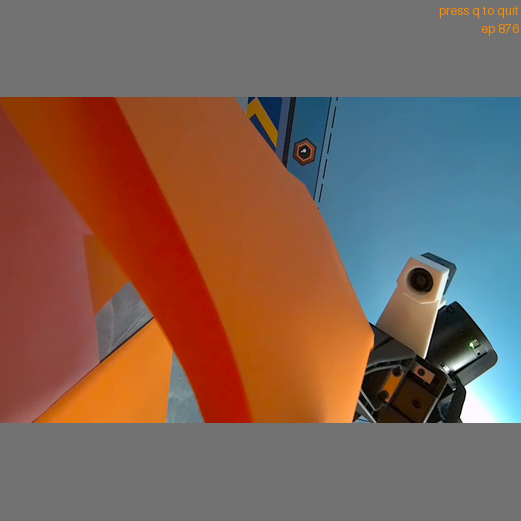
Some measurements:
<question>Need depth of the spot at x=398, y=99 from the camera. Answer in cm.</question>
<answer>55.8cm</answer>
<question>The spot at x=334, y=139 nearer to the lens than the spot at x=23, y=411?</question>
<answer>no</answer>
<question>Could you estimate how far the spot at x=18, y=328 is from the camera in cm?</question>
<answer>16.3cm</answer>
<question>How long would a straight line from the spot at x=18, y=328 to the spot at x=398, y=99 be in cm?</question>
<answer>62.1cm</answer>
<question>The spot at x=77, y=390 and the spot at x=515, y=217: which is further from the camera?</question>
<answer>the spot at x=515, y=217</answer>
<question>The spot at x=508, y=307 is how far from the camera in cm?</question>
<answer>61.2cm</answer>
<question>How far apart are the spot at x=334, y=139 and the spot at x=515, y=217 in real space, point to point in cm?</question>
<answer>37.5cm</answer>
